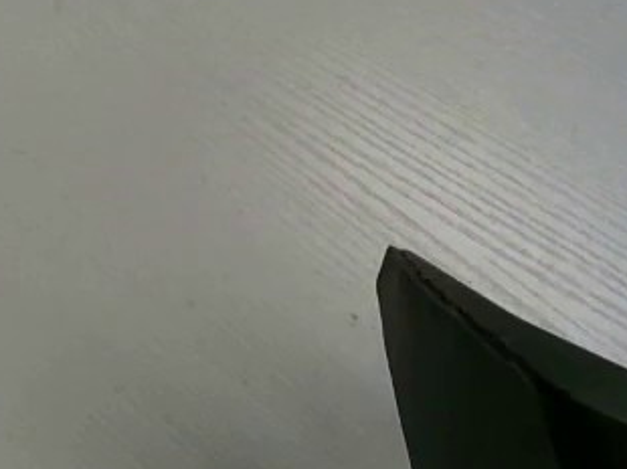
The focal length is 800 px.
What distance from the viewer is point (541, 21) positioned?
1.103 ft

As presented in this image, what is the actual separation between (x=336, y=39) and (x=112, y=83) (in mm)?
106

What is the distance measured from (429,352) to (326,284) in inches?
8.35

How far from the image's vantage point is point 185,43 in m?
0.36

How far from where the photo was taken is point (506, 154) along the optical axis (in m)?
0.33

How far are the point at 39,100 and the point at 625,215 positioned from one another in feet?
0.86

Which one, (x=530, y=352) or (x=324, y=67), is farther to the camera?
(x=324, y=67)

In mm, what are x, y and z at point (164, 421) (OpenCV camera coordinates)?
(-64, 80, 340)

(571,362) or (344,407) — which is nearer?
(571,362)

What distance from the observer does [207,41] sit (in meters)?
0.36

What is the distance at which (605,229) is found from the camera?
0.32 metres

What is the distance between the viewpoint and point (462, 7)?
13.47 inches

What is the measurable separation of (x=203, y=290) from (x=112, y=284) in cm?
4.3

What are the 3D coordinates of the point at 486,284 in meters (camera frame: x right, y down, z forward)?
(0.067, 0.019, 0.327)

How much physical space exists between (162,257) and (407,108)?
12.4 cm

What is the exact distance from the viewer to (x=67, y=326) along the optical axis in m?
0.35

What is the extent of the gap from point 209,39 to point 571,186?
16.7 centimetres

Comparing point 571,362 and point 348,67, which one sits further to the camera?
point 348,67

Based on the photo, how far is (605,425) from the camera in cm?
7.7

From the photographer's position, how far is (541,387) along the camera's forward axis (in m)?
0.09

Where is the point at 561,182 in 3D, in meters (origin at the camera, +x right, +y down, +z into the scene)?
(0.096, -0.021, 0.328)
